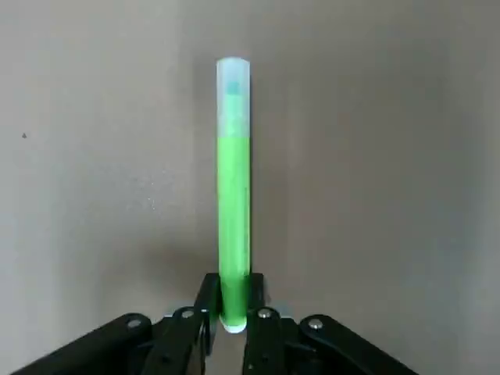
The width of the green pen is 0.016 m.
Lengthwise, the green pen comes in at around 0.127 m.
The z-distance from the camera to the green pen is 0.138 m.
